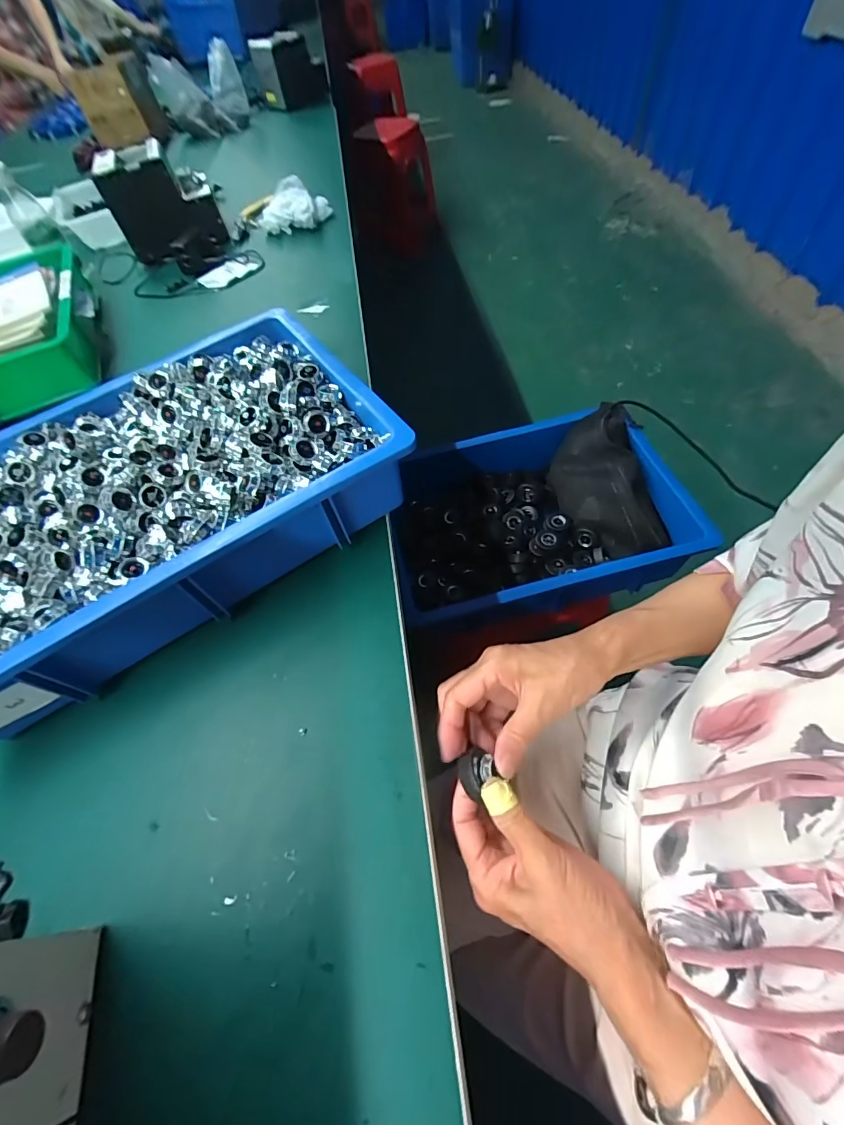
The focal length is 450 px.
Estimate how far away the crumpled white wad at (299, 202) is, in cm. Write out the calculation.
Opposite edges: (304, 185), (267, 235)
Actual size ~ 11.9 cm
Size in pixels = sqrt((304 - 267)**2 + (235 - 185)**2) = 62 px
Distance from the camera = focal length * actual size / size in pixels = 450 * 11.9 / 62 = 86.4 cm
